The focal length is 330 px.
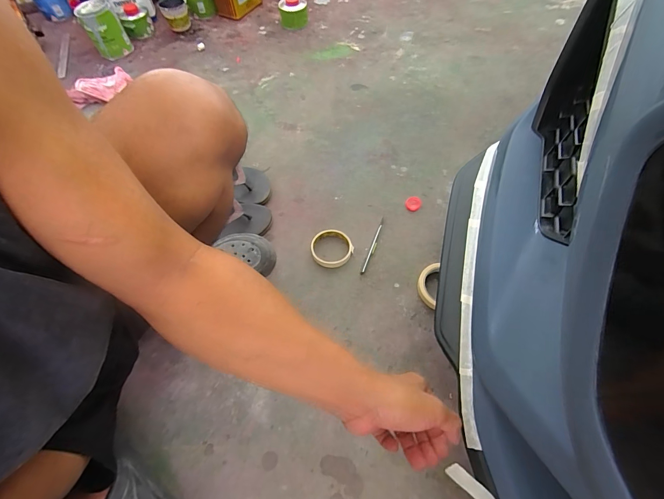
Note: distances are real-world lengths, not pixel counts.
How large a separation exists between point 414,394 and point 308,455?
0.955ft

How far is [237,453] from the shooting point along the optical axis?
51.9 cm

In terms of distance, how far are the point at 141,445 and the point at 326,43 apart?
1174 millimetres

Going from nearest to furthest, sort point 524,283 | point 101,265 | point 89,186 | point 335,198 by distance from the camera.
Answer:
point 89,186, point 101,265, point 524,283, point 335,198

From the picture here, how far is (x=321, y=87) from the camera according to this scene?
96.0 centimetres

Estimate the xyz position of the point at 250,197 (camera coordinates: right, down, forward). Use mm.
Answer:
(-189, -120, 756)

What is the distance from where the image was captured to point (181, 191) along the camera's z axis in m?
0.35

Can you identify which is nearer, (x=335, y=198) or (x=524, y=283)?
(x=524, y=283)

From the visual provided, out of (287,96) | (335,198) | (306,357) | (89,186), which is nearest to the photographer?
(89,186)

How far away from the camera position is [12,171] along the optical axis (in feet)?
0.59

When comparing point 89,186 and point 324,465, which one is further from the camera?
point 324,465

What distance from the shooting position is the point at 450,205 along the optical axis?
0.53m

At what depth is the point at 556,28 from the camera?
3.662 feet

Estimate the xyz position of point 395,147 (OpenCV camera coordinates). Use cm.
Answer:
(16.1, -25.8, 83.0)

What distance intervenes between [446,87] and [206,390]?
3.192 ft

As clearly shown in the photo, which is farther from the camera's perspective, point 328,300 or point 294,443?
point 328,300

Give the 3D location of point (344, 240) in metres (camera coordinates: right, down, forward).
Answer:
(0.026, -0.020, 0.698)

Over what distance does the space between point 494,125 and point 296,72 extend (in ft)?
1.95

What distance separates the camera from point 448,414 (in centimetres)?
32.0

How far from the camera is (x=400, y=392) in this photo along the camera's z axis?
0.31m

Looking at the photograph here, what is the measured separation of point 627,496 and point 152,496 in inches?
21.51

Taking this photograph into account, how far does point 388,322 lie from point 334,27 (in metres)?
1.03

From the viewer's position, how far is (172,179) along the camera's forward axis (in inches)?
13.23
